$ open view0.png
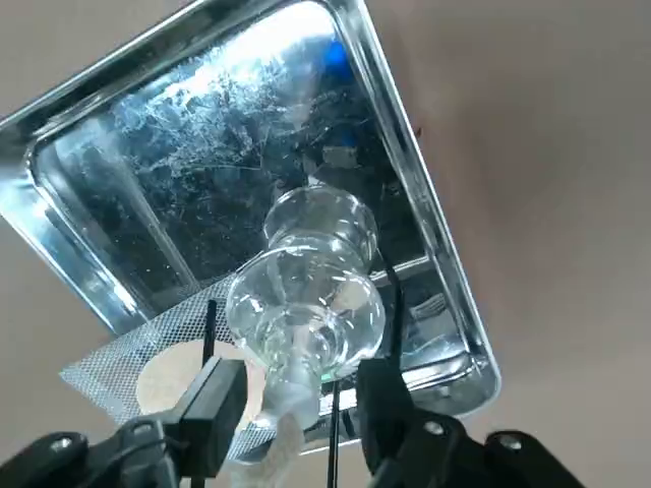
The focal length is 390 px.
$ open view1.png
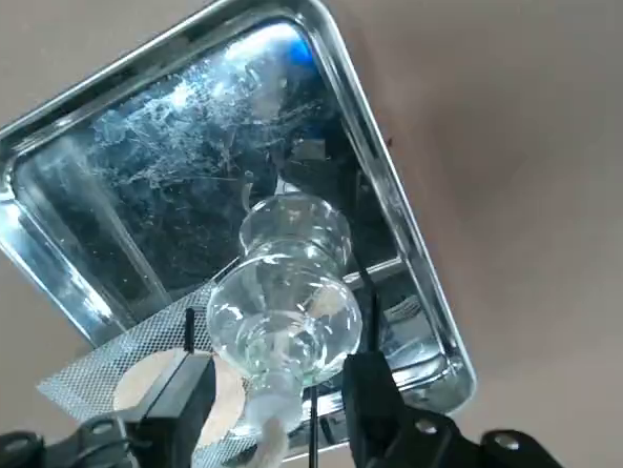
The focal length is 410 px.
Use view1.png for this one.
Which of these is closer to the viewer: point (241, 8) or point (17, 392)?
That would be point (241, 8).
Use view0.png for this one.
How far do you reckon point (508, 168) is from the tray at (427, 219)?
About 4.6 centimetres, straight-line.
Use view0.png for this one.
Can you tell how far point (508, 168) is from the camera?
That's 19.3 centimetres.
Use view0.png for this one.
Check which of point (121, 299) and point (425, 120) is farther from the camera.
point (121, 299)
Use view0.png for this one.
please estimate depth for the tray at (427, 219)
I'd estimate 20.4 centimetres.
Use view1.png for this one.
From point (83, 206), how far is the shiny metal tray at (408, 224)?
It's about 17.7 centimetres.
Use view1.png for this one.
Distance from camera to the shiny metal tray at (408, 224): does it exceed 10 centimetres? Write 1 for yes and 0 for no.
1
